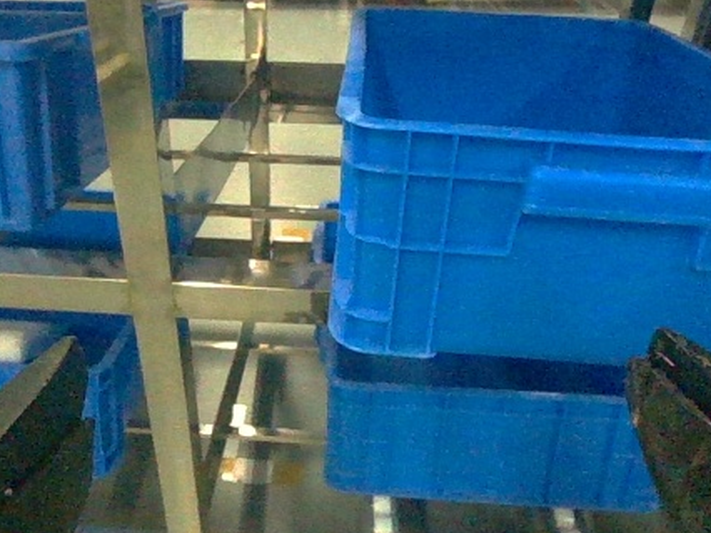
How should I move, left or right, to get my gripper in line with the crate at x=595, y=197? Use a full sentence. With respect to the fingers, the crate at x=595, y=197 is located on the right.
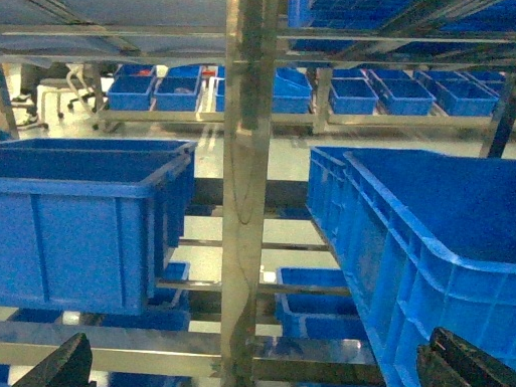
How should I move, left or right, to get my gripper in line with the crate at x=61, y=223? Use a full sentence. With respect to the fingers, the crate at x=61, y=223 is located on the left.
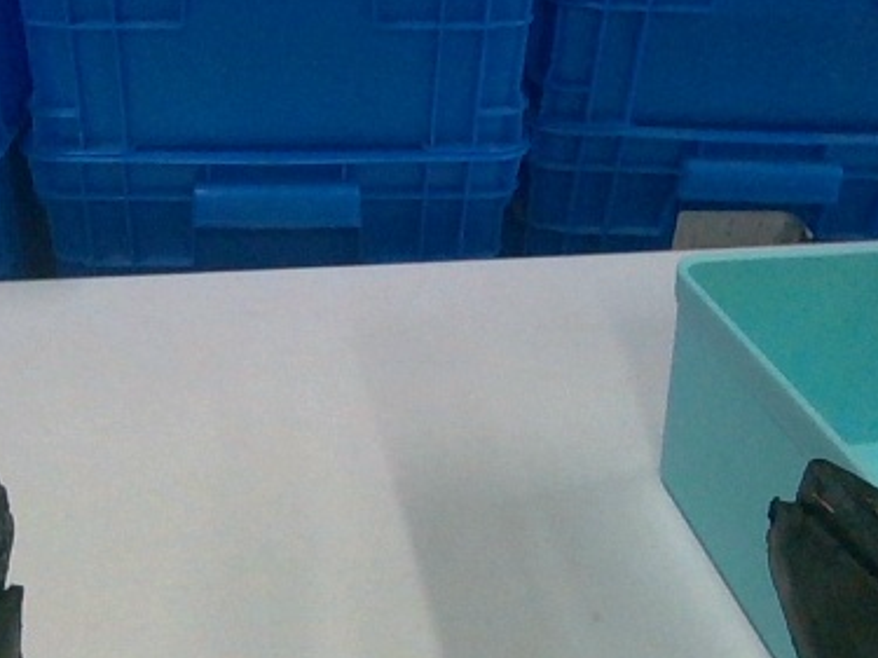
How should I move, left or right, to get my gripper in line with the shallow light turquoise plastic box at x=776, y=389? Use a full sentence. With respect to the fingers, the shallow light turquoise plastic box at x=776, y=389 is located on the right.
